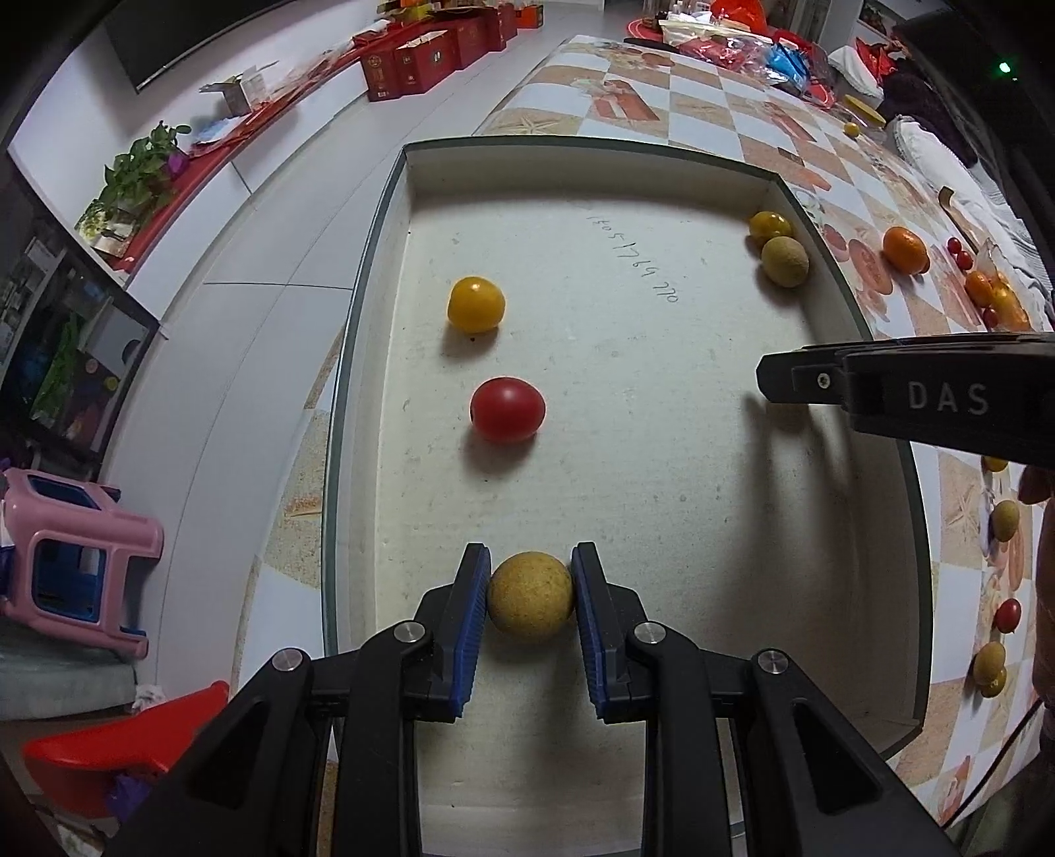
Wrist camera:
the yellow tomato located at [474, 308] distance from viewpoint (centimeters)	13.9
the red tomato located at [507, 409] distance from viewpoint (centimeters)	12.5
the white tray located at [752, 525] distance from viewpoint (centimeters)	13.3
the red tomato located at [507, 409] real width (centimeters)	2.4
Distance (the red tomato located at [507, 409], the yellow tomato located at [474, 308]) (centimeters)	4.3
